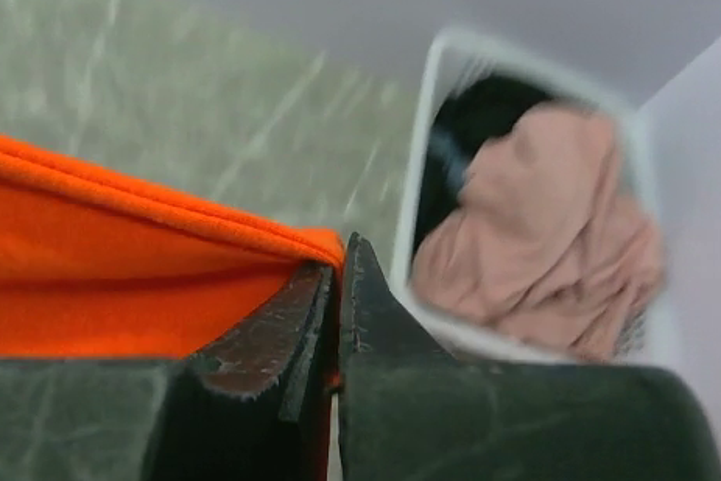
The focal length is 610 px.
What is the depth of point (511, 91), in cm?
66.8
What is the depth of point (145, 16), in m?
0.677
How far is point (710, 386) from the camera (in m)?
0.492
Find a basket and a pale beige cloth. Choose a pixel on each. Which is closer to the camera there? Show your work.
Basket: at (464, 55), depth ≈ 67.1 cm
Pale beige cloth: at (547, 257), depth ≈ 54.0 cm
Comparison: 54.0 < 67.1
Closer to the camera: pale beige cloth
